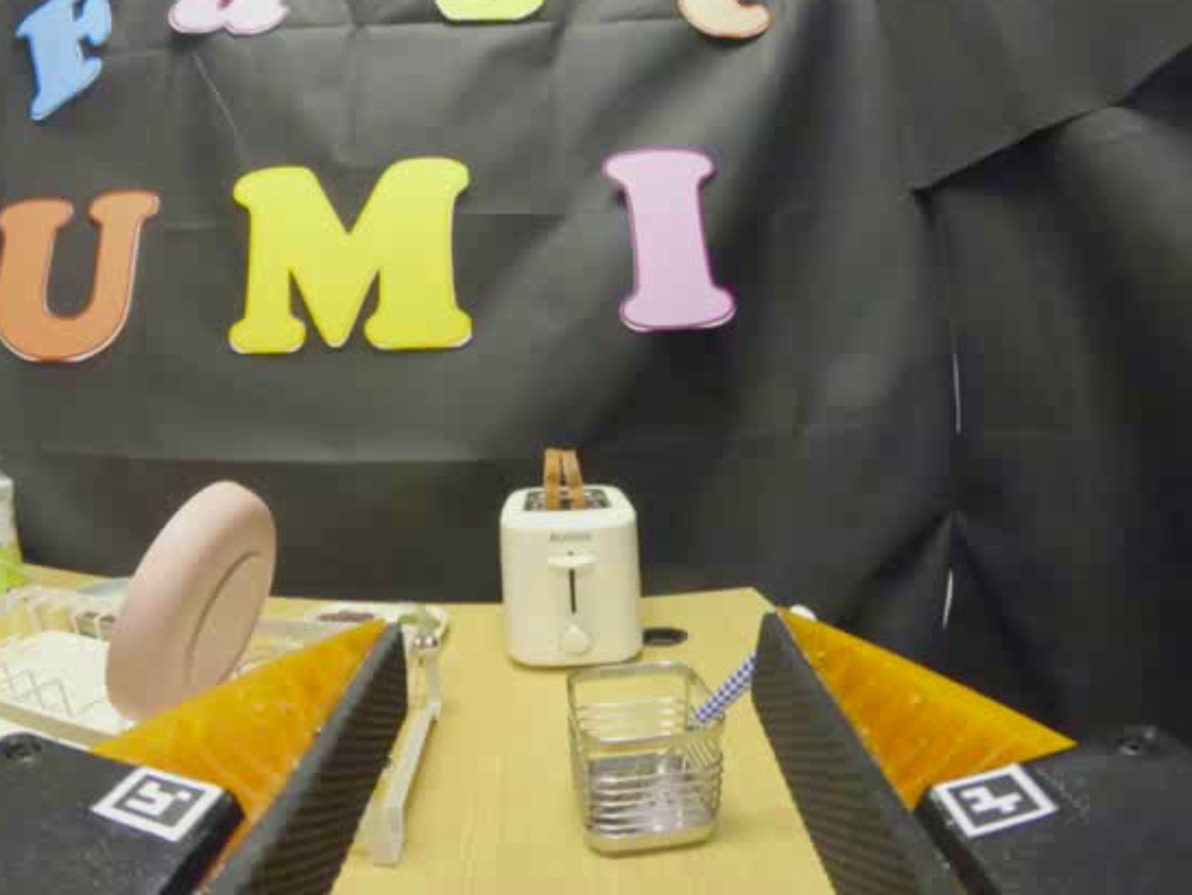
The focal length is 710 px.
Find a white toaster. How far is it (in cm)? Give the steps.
Location: (570, 573)
Opposite edges: (500, 578), (636, 573)
Span in the image = √((636 - 500)² + (578 - 573)²) = 136 px
Physical span ≈ 11.5 cm
Distance from the camera = focal length × physical span / span in the image = 710 × 11.5 / 136 = 60.0 cm
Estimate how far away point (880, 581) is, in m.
0.93
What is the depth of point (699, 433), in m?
0.95
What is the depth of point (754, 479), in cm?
95.0
